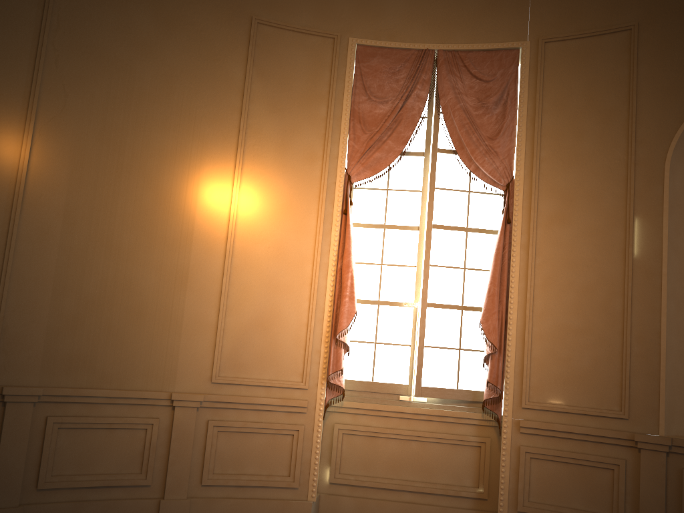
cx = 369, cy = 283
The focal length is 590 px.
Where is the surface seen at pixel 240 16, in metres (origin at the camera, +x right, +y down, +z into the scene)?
(-1.00, -2.06, 4.56)

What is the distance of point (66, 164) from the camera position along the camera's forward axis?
3.89 metres

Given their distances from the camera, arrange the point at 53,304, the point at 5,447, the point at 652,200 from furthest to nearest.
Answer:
1. the point at 652,200
2. the point at 53,304
3. the point at 5,447

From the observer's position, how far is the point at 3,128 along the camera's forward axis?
144 inches

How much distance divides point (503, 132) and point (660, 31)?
126cm

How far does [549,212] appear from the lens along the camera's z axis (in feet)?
14.3

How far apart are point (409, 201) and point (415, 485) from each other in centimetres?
223

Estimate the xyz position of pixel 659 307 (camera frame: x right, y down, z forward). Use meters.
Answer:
(1.92, 0.16, 3.93)

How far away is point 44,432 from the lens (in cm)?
373

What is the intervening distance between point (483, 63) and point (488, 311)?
1991 mm

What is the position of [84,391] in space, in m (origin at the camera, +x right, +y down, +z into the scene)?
(-1.85, 0.69, 3.84)

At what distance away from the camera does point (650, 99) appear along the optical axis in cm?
416

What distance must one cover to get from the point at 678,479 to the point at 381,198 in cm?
289

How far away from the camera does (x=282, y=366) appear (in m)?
4.39

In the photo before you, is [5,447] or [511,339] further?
[511,339]

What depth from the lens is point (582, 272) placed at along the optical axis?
13.8 feet

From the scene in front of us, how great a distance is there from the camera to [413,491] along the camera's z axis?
451cm

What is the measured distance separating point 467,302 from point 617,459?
1508 millimetres

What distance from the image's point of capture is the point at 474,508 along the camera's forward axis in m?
4.45

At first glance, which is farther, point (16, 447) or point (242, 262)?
point (242, 262)

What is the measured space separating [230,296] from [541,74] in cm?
289

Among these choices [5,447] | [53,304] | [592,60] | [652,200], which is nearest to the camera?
[5,447]

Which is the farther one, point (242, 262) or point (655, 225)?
point (242, 262)
